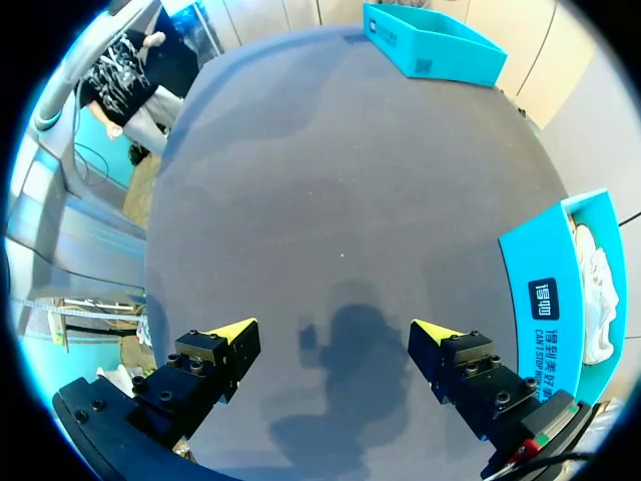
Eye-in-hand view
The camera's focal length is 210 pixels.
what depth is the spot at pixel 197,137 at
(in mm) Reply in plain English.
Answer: 369 mm from the camera.
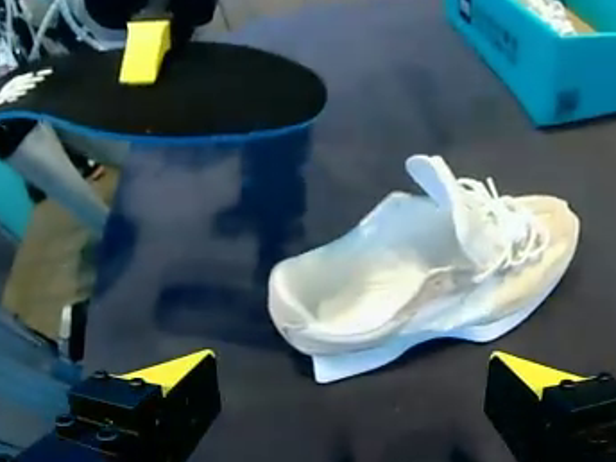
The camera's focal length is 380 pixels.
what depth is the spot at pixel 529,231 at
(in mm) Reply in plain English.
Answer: 257 mm from the camera.
